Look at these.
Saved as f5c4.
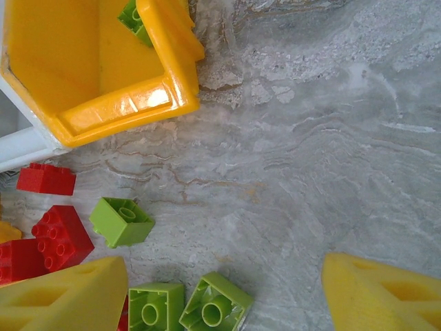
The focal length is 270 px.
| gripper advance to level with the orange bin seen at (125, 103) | 116 mm |
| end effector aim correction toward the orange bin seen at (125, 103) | left: 67 mm, up: 32 mm |
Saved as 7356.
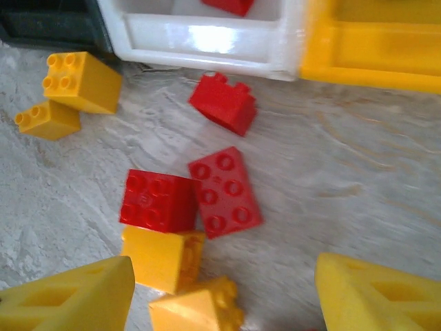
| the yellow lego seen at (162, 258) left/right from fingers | left: 33 mm |
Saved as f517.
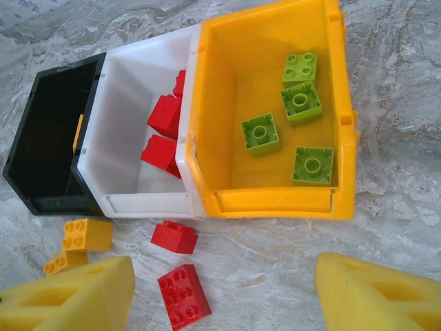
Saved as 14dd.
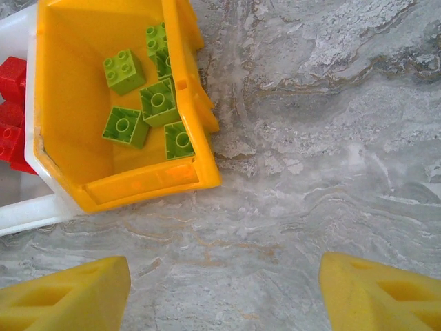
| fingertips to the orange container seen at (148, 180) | 126 mm |
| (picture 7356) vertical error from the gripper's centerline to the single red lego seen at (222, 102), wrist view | up: 40 mm |
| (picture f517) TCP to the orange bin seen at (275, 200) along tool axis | 112 mm |
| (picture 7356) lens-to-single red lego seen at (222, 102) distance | 151 mm |
